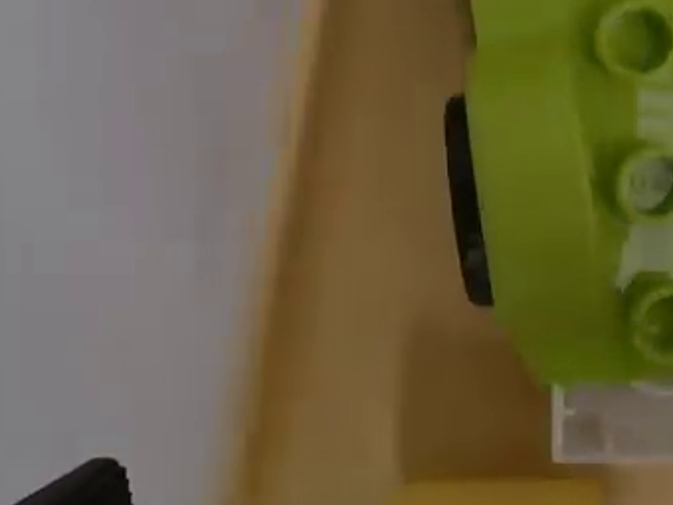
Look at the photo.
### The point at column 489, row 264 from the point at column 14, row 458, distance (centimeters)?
About 10.0 centimeters.

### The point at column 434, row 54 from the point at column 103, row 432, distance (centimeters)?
About 8.7 centimeters.

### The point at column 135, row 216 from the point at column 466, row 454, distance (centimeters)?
About 6.8 centimeters.

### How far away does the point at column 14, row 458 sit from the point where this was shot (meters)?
About 0.149 meters.

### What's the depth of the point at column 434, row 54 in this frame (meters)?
About 0.116 meters.

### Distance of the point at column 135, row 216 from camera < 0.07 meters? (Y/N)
N.

